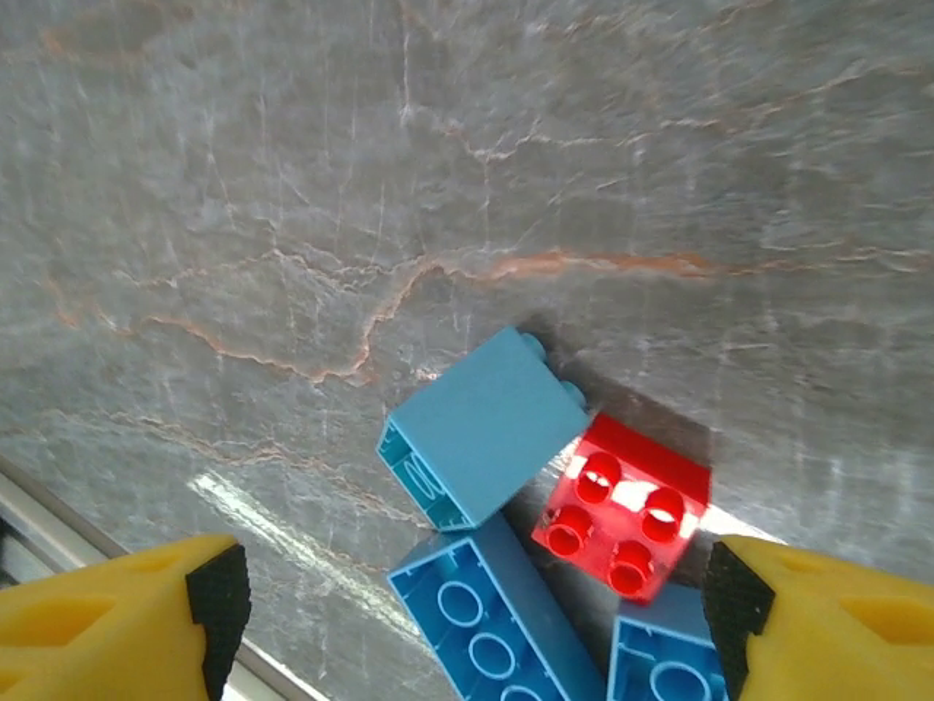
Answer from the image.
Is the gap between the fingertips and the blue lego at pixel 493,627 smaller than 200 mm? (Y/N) Y.
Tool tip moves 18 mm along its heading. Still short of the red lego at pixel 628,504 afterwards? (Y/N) Y.
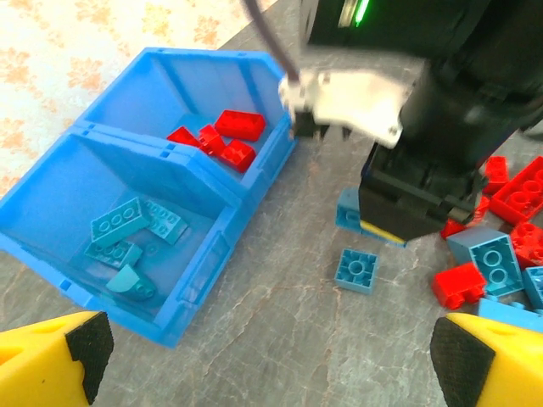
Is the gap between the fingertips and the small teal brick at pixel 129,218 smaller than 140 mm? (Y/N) N.
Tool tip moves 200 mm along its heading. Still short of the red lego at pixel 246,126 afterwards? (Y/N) Y.
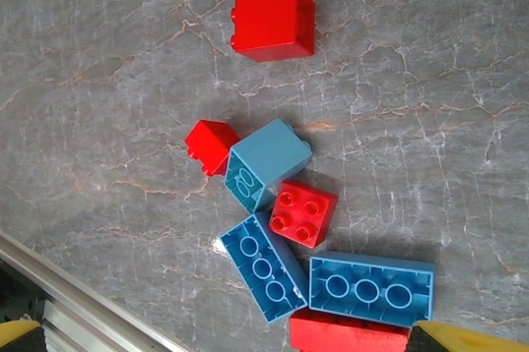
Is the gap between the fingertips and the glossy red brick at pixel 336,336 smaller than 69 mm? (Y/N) N.
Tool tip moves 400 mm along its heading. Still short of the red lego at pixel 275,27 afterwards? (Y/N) N.
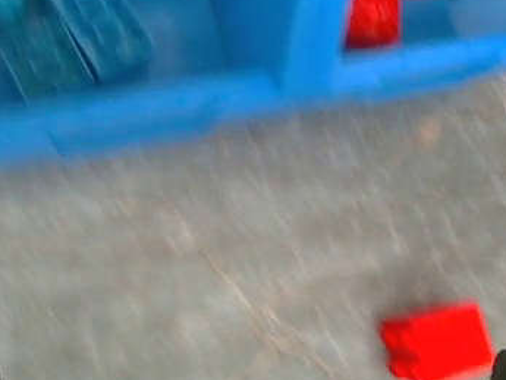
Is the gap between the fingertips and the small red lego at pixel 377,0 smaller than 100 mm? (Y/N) N.
